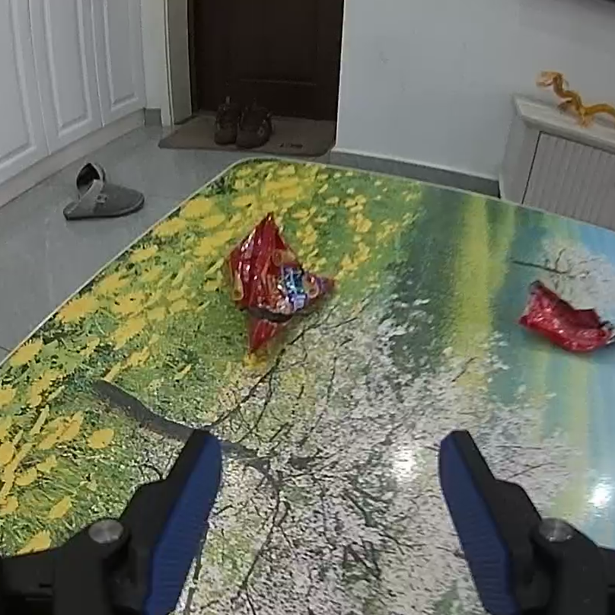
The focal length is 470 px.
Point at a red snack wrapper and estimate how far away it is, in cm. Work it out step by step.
Position in the image: (271, 286)
Edge pixels: (231, 251), (292, 317)
Size in pixels = sqrt((292 - 231)^2 + (317 - 251)^2) = 90 px
True size ≈ 6.0 cm
Distance from the camera = focal length * true size / size in pixels = 470 * 6.0 / 90 = 31.3 cm
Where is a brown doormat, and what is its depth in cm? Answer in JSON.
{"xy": [297, 138], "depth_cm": 198.8}
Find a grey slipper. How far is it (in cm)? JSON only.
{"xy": [102, 200], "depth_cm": 137.4}
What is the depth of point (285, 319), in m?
0.31
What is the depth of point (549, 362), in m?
0.30
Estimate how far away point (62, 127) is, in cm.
165.5
